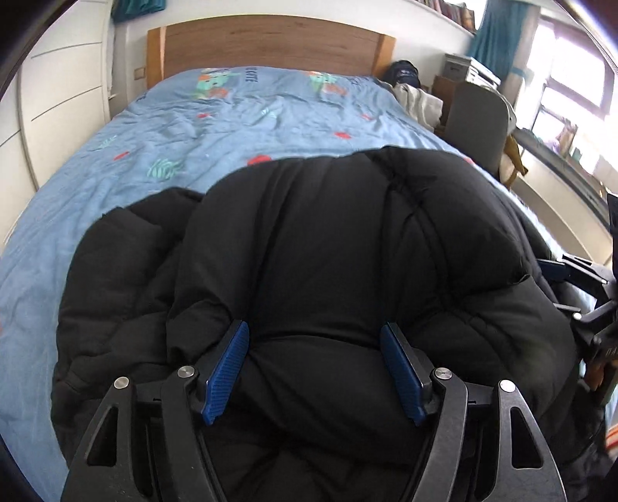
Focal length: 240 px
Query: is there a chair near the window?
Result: yes, there's a grey chair by the window.
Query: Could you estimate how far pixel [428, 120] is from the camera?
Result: Roughly 45.6 inches from the viewpoint.
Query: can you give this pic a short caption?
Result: gripper handling a black puffy garment on a bed
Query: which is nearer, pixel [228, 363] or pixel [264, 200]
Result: Pixel [228, 363] is nearer.
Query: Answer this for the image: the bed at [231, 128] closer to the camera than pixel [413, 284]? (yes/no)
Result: no
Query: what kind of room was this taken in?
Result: a bedroom
